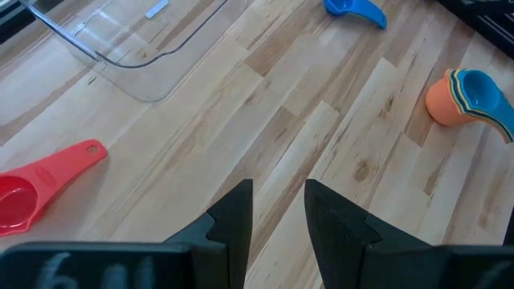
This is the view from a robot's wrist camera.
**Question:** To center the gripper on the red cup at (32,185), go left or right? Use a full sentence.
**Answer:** Horizontally, the red cup at (32,185) is offset from the gripper to the left.

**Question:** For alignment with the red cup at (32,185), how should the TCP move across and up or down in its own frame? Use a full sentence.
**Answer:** The in-plane displacement from the gripper axis to the red cup at (32,185) amounts to 24.4cm left and 7.2cm down.

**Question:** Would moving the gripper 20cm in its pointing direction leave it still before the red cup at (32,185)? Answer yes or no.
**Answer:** No.

